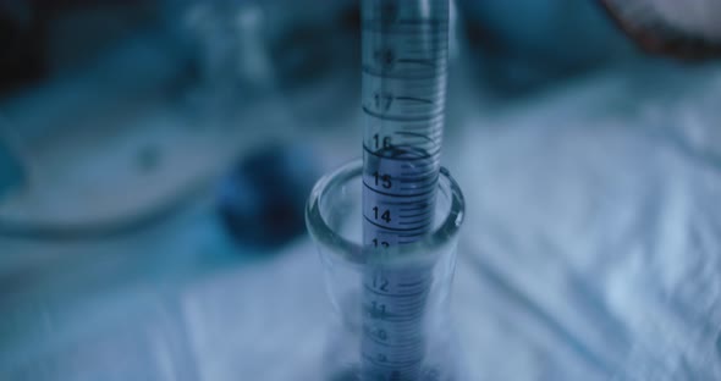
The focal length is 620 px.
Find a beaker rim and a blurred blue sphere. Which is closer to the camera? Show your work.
Beaker rim: at (395, 250), depth ≈ 12.3 cm
Blurred blue sphere: at (268, 195), depth ≈ 19.6 cm
Compare the depths: 12.3 < 19.6
Closer: beaker rim
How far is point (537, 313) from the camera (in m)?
0.18
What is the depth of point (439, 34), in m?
0.12
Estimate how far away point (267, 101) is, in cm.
27.4
